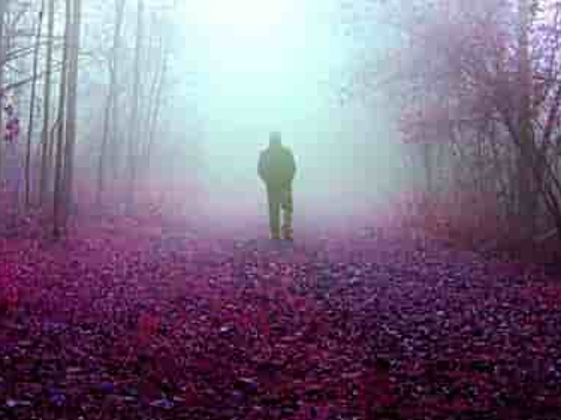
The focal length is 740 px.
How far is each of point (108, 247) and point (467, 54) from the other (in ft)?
25.4

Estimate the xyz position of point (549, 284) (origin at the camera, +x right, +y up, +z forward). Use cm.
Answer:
(392, -110, 1063)

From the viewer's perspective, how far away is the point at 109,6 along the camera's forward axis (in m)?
35.5

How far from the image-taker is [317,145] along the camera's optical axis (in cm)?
5644

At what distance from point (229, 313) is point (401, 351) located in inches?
109

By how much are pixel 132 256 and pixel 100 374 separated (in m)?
6.70

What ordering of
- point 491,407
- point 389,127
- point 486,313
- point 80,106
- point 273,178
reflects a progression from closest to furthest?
point 491,407 → point 486,313 → point 273,178 → point 389,127 → point 80,106

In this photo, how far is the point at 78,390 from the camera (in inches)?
273

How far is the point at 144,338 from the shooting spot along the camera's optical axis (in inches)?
340

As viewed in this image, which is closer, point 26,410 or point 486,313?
point 26,410

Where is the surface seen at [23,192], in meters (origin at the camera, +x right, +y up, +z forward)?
(-6.90, 0.52, 20.88)

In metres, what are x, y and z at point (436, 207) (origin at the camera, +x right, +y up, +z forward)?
(4.07, 0.07, 19.22)

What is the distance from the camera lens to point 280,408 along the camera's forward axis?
6.64 m

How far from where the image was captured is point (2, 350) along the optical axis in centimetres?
801

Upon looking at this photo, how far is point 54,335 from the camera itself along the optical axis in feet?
28.3

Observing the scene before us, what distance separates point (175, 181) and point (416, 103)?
15.3 m

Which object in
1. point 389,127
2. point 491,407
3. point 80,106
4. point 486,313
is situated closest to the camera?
point 491,407

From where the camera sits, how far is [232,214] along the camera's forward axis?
80.1 ft

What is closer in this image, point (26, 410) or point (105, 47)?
point (26, 410)

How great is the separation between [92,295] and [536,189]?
955 centimetres

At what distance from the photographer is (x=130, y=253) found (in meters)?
14.3

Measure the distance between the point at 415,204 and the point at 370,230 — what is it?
3375mm

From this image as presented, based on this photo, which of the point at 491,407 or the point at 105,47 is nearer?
the point at 491,407
